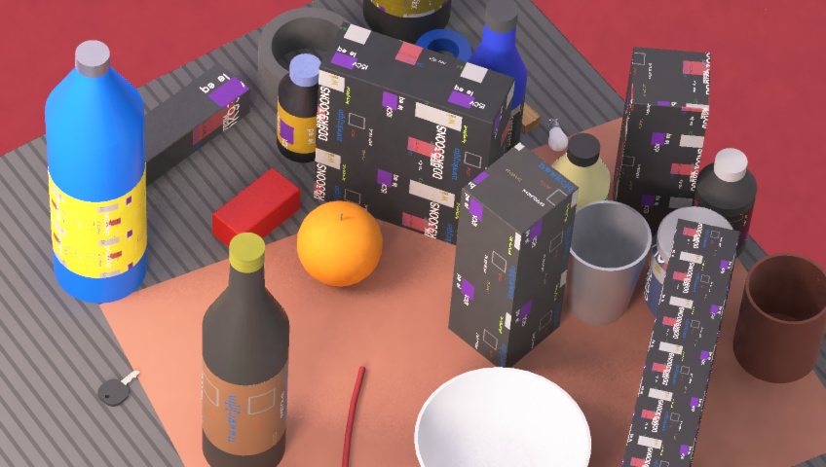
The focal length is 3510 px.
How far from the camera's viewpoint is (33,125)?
431.6 cm

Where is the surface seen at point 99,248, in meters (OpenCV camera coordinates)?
(-0.286, 0.014, 3.207)

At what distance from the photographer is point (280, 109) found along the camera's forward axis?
3346mm

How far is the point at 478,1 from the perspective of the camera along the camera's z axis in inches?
138.71

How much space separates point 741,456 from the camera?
3205mm

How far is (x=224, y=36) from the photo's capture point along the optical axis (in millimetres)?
4417

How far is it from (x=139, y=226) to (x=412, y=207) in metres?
0.269

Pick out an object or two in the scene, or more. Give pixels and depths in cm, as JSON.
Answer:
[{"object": "box", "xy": [511, 256], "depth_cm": 311.2}, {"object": "bottle", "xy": [96, 179], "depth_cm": 312.5}]

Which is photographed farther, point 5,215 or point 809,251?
point 809,251

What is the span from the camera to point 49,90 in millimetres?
4350

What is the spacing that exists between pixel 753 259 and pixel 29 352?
0.692 m

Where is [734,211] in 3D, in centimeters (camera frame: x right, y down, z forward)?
(30.1, -2.0, 327.6)

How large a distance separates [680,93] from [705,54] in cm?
5.4

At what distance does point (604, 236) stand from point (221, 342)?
44.2 centimetres

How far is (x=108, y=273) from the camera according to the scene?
3240 millimetres

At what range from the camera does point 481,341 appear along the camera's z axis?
324.4cm

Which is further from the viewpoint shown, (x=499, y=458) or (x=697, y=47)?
(x=697, y=47)
